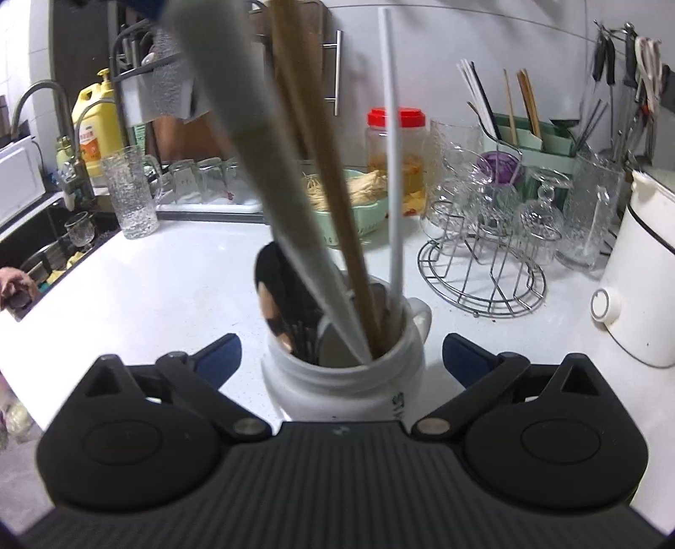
Q1. How far would I have to move to get from point (x=173, y=164) to point (x=562, y=160) in a straight line? In cm, please. Tell me briefly.
A1. Close to 69 centimetres.

Q2. Is point (x=544, y=226) nearer than 24 centimetres to the camera or not?
A2. No.

Q3. Compared with point (x=476, y=169), is point (x=173, y=164) farther from the camera?
A3. Yes.

Q4. Please compare point (x=385, y=277) and point (x=420, y=81) and say which is nearer to the camera. Tell me briefly.
A4. Looks like point (x=385, y=277).

